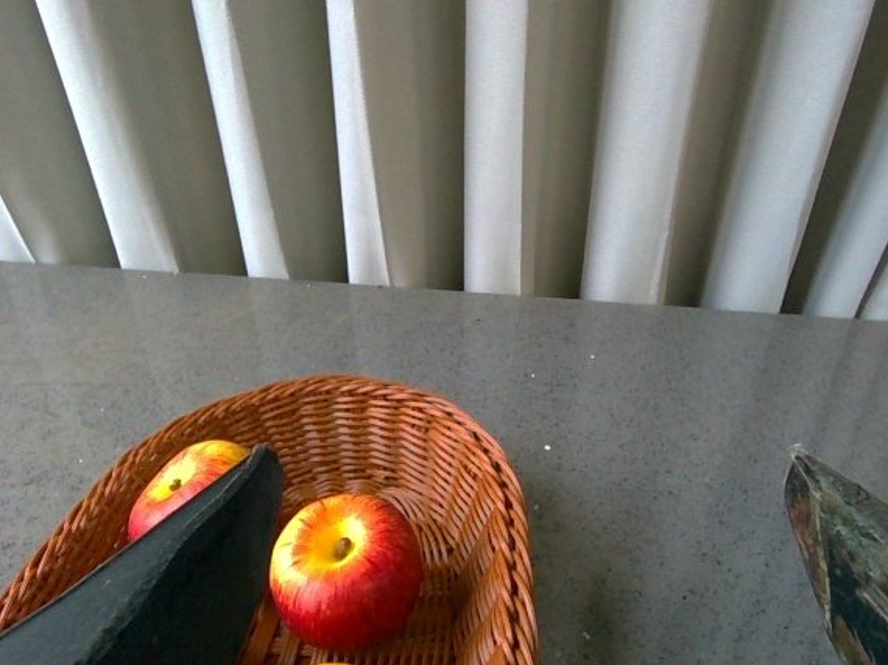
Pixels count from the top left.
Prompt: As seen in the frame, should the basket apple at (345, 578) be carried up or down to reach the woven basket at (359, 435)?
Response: up

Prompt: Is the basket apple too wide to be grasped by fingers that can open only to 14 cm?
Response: no

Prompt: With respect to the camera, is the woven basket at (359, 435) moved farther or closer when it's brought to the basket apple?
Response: closer

